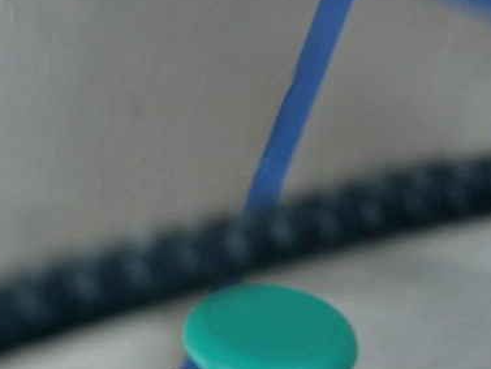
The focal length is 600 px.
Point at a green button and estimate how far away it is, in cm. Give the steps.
Position in the image: (270, 339)
Edge pixels: (184, 340), (356, 340)
Size in the image = 356 - 184 = 172 px
True size ~ 4.2 cm
Distance = focal length * true size / size in the image = 600 * 4.2 / 172 = 14.7 cm
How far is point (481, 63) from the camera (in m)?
0.210
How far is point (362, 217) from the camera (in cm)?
22.0
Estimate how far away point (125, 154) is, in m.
0.217
